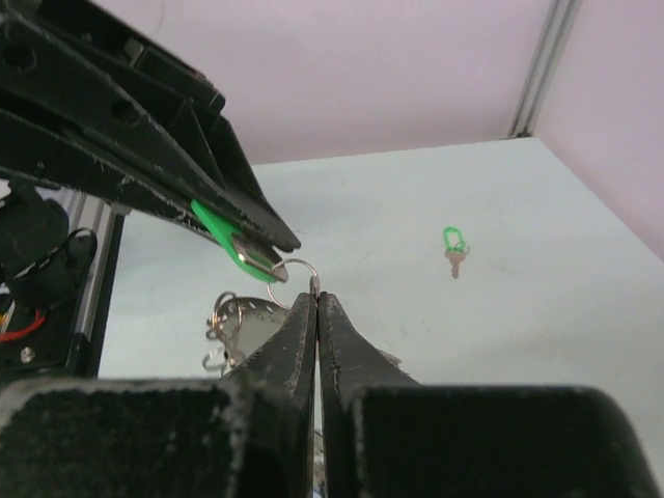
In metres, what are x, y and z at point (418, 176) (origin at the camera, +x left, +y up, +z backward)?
(-0.137, 0.114, -0.711)

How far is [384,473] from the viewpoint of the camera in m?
0.031

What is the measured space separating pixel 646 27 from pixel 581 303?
0.371 m

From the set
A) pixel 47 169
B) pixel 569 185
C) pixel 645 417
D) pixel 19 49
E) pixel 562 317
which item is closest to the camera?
pixel 19 49

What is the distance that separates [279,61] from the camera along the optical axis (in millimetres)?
690

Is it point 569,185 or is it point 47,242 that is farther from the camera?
point 569,185

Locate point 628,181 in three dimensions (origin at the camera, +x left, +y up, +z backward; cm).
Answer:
(-41.9, 9.6, -63.8)

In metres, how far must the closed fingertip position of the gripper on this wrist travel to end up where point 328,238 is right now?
0.457

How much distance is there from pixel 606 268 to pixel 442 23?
434 mm

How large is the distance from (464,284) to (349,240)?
15.9 centimetres

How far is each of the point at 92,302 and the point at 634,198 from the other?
72.8 cm

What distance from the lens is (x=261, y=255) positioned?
0.169 meters

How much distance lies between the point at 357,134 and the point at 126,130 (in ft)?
2.248

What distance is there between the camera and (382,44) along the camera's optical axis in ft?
2.308

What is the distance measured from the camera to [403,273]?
56.3cm

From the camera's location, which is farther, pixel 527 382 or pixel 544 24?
pixel 544 24

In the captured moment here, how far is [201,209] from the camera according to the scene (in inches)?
6.54

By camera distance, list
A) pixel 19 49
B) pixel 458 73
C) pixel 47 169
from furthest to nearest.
pixel 458 73 → pixel 47 169 → pixel 19 49

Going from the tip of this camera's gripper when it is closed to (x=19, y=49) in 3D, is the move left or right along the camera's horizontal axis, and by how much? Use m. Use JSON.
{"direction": "left", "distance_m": 0.089}

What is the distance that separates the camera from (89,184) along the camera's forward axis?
0.520 feet

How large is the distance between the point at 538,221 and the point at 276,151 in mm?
445

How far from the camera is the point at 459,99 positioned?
797mm

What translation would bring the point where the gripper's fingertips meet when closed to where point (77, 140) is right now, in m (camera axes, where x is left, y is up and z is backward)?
(0.084, 0.055, -0.002)

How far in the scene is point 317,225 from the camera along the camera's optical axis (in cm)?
62.8

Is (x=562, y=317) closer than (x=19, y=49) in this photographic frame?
No

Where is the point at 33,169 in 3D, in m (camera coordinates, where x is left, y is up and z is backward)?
(0.103, 0.027, -0.150)

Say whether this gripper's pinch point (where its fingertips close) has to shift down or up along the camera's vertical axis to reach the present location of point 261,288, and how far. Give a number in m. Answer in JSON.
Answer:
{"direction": "down", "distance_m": 0.031}
